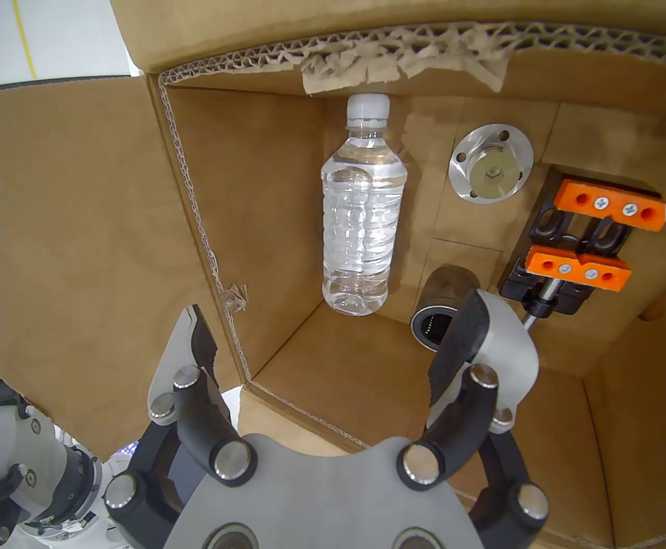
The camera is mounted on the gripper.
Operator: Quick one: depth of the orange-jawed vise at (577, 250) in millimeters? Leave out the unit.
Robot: 172
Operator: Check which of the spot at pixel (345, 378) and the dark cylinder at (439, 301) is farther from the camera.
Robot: spot at pixel (345, 378)
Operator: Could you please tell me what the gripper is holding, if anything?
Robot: It isn't holding anything.
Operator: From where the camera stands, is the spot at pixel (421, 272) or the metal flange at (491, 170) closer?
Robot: metal flange at (491, 170)
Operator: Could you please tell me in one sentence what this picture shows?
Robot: A robot gripper is positioned at an open cardboard box containing a clear plastic bottle, a round metal flange, a metal cylinder and a vise with orange jaws.
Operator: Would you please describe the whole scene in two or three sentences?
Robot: The view looks into an open cardboard box with a torn edge, where a clear bottle with a white cap, a round metal flange, a dark-looking hollow cylinder and a black vise with orange jaws can be seen. A grey and black two-fingered gripper reaches in from the bottom of the image with its fingers open. Part of some other grey and white robotic-looking equipment is visible at the lower left.
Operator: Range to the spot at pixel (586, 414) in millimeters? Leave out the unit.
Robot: 200
